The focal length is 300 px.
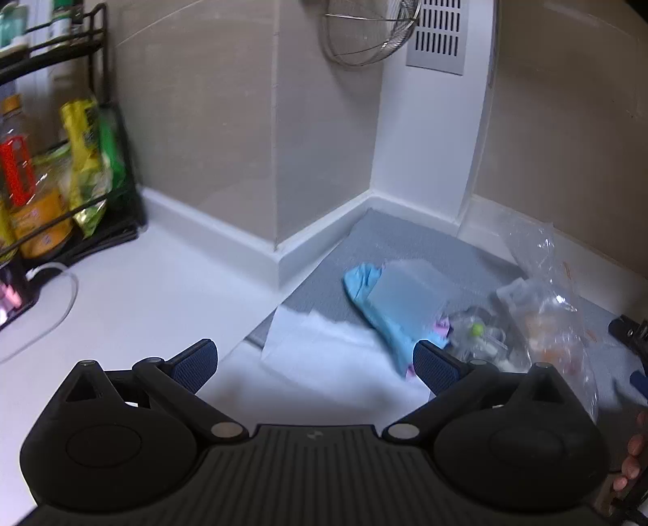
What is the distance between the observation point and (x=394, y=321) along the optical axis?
25.9 cm

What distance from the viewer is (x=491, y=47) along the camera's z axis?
10.49 inches

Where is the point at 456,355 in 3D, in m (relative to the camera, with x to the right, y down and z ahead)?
(0.138, 0.084, 0.271)

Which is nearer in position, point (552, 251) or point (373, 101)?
point (552, 251)

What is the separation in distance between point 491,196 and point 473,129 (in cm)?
20.2

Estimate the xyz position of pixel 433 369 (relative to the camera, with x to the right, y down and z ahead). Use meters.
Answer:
(0.049, 0.042, 0.117)

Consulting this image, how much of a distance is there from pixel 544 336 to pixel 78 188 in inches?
25.50

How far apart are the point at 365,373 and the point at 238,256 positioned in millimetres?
200

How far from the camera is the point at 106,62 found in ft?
0.99

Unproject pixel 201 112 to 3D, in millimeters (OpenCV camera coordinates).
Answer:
(-129, -176, 285)

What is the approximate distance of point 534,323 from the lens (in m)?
0.27

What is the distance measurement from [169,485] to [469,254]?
0.43m

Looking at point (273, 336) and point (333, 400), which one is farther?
point (273, 336)

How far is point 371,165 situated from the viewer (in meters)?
0.44

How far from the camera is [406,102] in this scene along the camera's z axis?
367 millimetres

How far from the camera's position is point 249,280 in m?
0.36

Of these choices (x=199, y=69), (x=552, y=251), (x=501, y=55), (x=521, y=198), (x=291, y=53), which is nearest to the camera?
(x=291, y=53)

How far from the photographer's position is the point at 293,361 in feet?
0.83

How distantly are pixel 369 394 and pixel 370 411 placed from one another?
1.7cm

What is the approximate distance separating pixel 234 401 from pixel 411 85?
43.4cm

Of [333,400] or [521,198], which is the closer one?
[333,400]

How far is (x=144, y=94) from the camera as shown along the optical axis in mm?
325

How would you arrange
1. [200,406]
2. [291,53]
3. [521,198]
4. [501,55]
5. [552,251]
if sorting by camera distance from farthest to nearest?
1. [521,198]
2. [501,55]
3. [552,251]
4. [291,53]
5. [200,406]
